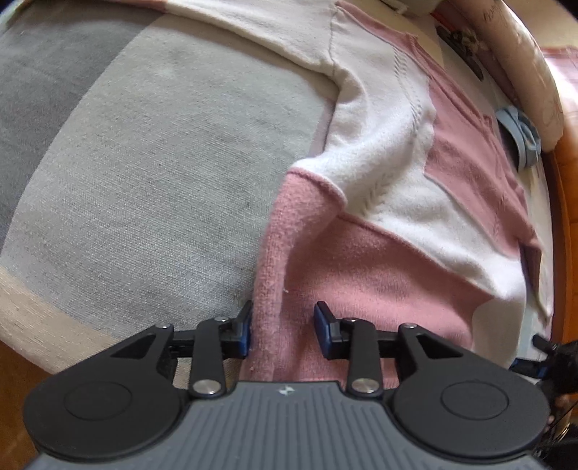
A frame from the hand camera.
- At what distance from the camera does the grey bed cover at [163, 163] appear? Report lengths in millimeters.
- 141 millimeters
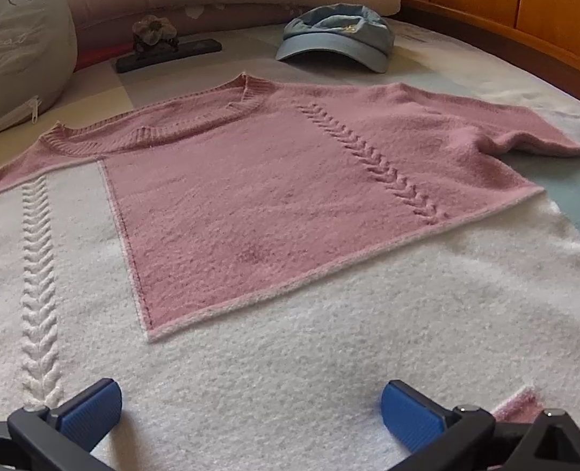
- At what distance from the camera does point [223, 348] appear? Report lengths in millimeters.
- 160 millimeters
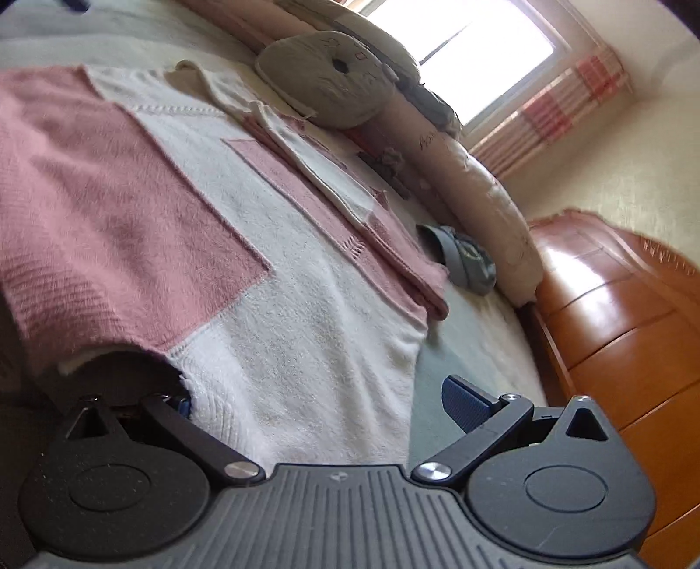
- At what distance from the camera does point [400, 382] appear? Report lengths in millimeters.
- 242 millimeters
